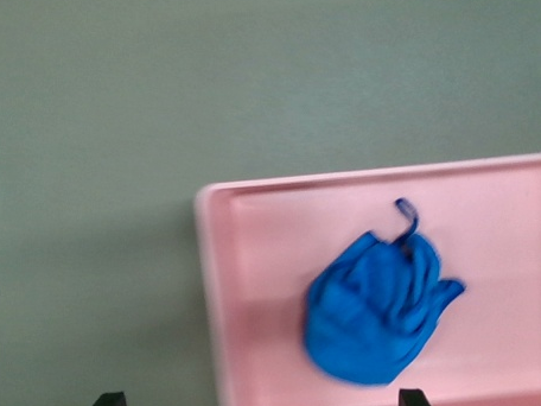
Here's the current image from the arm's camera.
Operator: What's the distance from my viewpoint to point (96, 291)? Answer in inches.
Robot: 16.7 in, roughly.
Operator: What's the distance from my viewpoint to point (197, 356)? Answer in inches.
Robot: 16.8 in, roughly.
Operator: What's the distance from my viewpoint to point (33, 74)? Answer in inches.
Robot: 16.1 in, roughly.
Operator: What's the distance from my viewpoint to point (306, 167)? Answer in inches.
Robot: 16.0 in, roughly.
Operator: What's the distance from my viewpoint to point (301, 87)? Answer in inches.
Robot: 15.8 in, roughly.
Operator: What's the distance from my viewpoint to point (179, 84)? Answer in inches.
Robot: 15.9 in, roughly.
